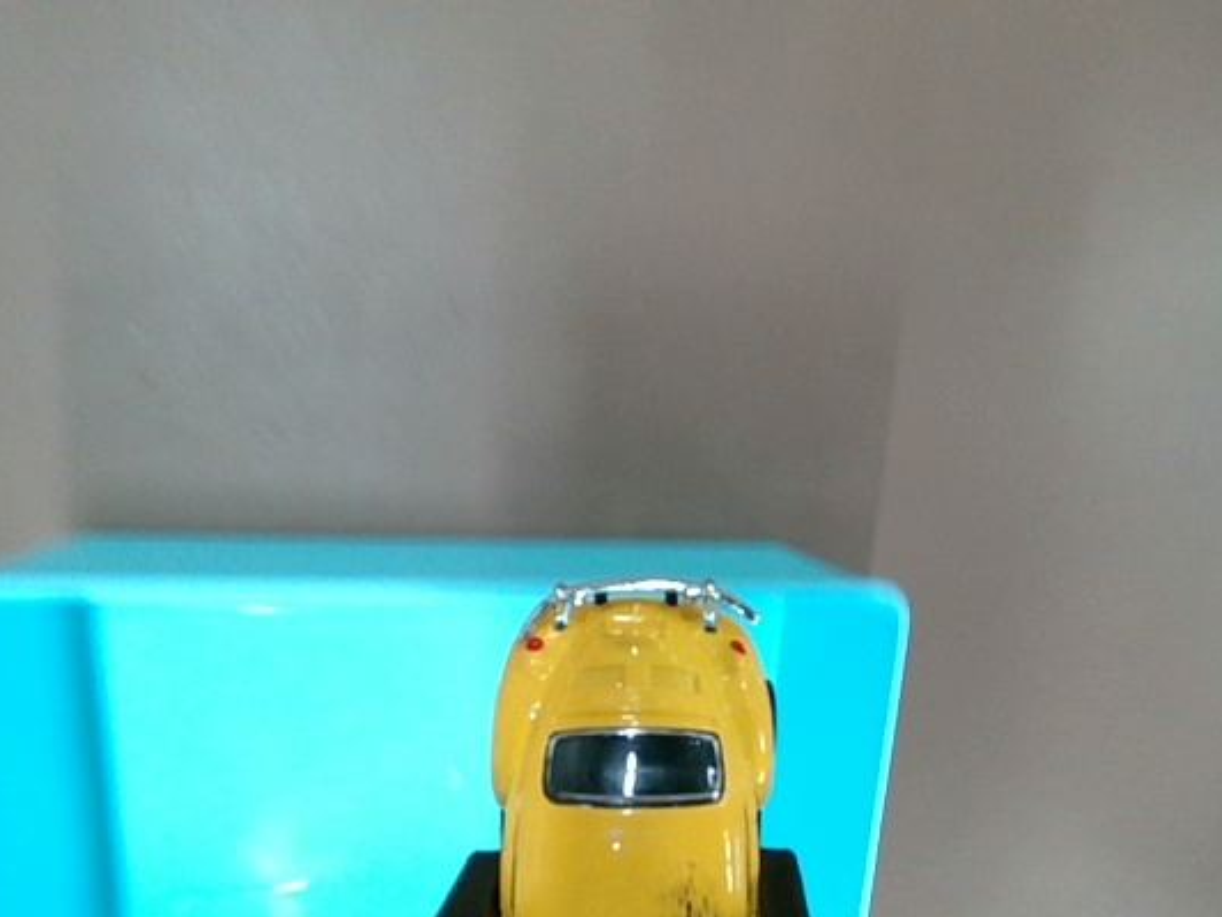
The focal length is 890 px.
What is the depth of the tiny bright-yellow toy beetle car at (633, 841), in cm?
13.1
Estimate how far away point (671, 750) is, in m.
0.128
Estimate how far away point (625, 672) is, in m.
0.135
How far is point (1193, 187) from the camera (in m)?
0.413
